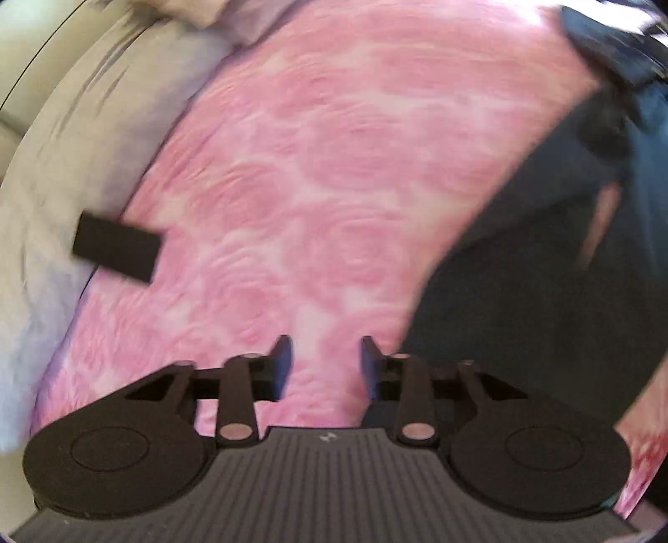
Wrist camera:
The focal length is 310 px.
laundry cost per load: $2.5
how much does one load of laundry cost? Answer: $2.5 per load
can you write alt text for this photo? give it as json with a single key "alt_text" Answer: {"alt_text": "a black gripper above a pink rose-patterned bed with dark fabric on one side and a pale pillow on the other"}
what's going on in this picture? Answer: a gripper with open black fingers is over a pink floral bedspread, with a dark cloth on the right and a pale pillow and small black rectangular object on the left.
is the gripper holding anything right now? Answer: no, its jaws are open and there's nothing between them.
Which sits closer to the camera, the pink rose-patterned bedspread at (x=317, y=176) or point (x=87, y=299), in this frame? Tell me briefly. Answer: It looks like the pink rose-patterned bedspread at (x=317, y=176) is nearer.
